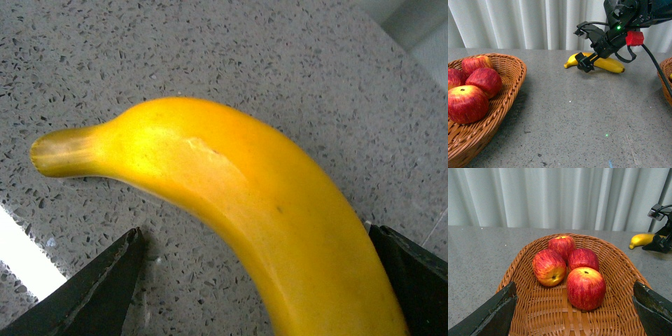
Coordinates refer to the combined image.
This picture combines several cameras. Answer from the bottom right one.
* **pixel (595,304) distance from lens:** 9.0 inches
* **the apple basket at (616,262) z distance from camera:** 12.2 inches
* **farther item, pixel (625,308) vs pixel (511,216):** Pixel (511,216)
